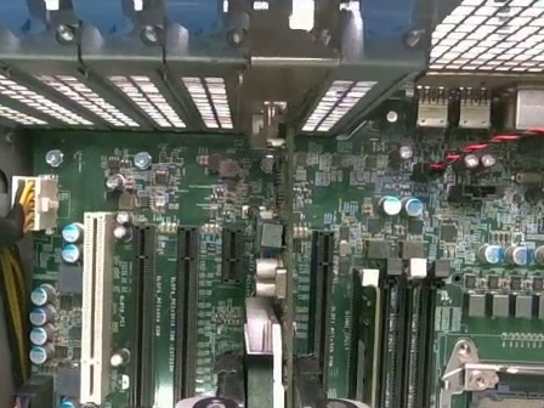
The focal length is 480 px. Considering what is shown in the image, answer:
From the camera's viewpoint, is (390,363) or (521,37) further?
(390,363)

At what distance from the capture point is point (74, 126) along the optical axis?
0.204 m

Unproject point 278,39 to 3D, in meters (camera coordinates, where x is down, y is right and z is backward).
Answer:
(-0.038, 0.001, -0.111)

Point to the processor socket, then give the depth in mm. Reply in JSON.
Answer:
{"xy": [527, 397], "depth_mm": 221}

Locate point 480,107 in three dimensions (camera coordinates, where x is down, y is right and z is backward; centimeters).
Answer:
(-4.0, 8.6, -20.7)

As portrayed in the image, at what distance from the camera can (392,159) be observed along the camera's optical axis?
22.1 cm

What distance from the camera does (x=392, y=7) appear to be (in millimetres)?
102

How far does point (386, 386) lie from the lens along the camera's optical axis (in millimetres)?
218

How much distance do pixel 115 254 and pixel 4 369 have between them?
0.235 feet

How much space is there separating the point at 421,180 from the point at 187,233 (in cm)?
10.7

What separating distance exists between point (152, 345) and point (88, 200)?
0.073 m

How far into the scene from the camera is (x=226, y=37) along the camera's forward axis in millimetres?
111

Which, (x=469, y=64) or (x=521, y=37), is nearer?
(x=521, y=37)

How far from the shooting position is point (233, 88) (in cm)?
13.6

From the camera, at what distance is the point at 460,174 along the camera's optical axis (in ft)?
0.724

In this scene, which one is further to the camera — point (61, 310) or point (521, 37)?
point (61, 310)

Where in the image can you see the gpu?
(262,378)

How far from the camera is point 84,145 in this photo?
21.4 cm

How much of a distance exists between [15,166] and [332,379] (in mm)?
174
